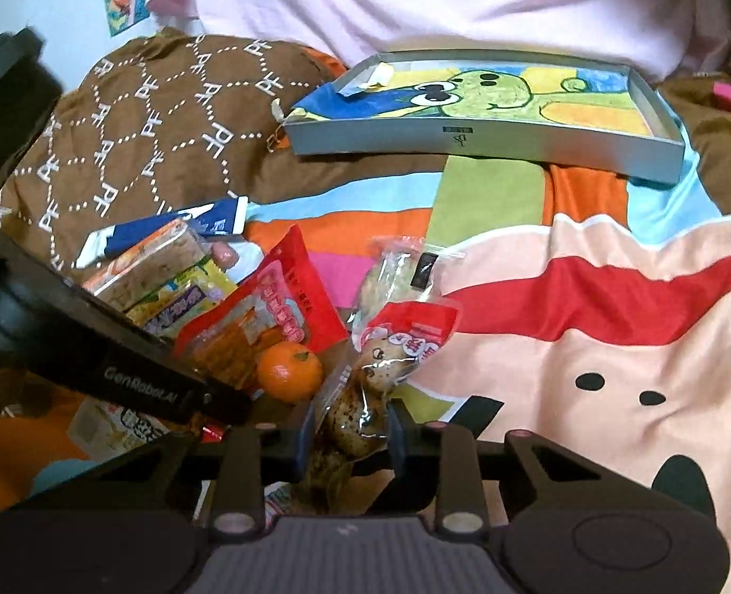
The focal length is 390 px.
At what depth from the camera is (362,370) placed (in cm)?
15.0

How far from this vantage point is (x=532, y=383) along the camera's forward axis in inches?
7.40

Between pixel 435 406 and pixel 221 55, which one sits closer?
pixel 435 406

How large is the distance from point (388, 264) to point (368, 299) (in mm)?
25

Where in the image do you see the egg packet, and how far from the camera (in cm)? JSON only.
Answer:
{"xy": [373, 371], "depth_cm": 14.8}

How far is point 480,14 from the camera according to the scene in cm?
38.6

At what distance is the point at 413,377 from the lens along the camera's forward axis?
0.207 meters

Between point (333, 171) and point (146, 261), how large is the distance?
0.191 m

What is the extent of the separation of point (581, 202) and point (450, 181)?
100mm

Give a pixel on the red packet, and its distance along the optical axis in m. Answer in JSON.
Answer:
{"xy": [268, 313], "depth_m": 0.214}

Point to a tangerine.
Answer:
(289,371)

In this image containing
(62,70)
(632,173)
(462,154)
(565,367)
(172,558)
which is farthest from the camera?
(62,70)

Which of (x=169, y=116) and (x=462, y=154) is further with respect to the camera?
(x=169, y=116)

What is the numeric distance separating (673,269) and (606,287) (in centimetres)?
6.1

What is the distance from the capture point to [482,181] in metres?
0.276

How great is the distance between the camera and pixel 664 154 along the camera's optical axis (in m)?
0.209

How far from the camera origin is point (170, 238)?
257 millimetres

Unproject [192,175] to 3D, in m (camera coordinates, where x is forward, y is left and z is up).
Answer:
(0.342, 0.167, 0.121)

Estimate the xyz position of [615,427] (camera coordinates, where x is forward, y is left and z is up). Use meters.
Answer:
(0.132, -0.105, -0.053)

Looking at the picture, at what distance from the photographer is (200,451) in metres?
0.081
